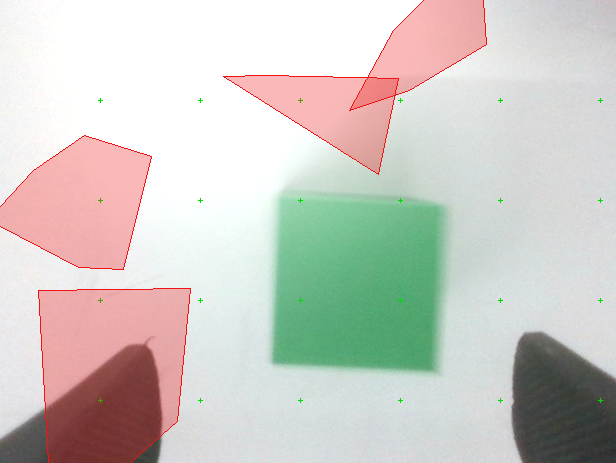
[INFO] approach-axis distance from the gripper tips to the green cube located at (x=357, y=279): 5 centimeters
